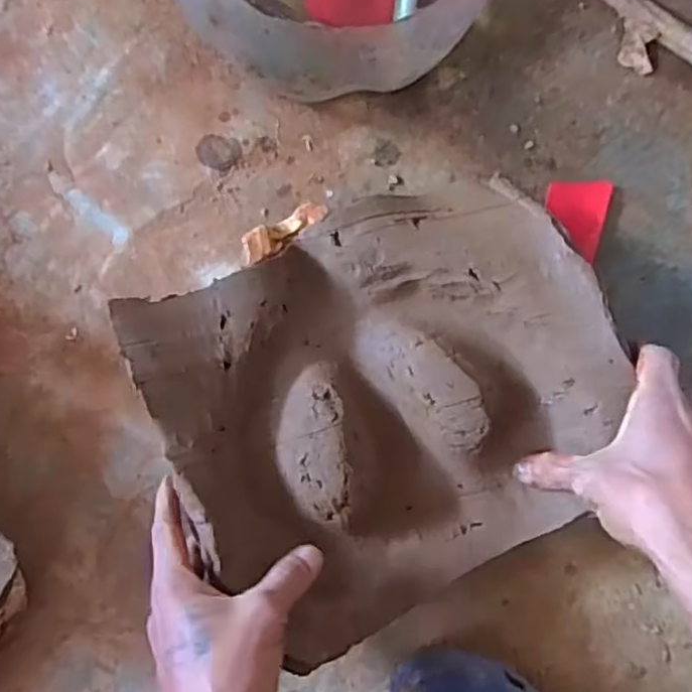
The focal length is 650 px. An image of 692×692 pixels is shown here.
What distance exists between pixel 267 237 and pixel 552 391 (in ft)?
0.730

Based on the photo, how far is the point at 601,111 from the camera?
533 millimetres

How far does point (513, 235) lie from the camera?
45.6 cm

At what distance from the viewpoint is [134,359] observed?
1.318ft

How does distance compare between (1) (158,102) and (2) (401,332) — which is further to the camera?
(1) (158,102)

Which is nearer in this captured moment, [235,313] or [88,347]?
[235,313]

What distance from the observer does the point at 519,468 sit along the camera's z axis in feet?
1.486

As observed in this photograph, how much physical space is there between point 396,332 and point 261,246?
11.1cm

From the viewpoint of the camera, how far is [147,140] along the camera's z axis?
504mm

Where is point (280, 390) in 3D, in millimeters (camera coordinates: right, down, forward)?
(-46, 31, 452)

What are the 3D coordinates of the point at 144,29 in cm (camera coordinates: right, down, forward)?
(-16.2, -25.4, 51.2)

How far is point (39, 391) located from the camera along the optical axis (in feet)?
1.574

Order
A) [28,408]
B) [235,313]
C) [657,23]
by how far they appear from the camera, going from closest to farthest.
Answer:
[235,313] < [28,408] < [657,23]

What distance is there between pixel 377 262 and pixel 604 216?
0.645 feet

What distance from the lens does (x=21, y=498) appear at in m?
0.470

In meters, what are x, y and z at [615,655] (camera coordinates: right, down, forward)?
(0.195, 0.225, 0.492)

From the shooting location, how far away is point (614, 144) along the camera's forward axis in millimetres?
531

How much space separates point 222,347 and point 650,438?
26.2 centimetres

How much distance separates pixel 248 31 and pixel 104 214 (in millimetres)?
181

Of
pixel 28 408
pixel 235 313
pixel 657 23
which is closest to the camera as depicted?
pixel 235 313

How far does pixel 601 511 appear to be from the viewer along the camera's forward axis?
0.385 m

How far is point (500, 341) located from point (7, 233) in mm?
378

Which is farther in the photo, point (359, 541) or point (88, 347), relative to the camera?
point (88, 347)
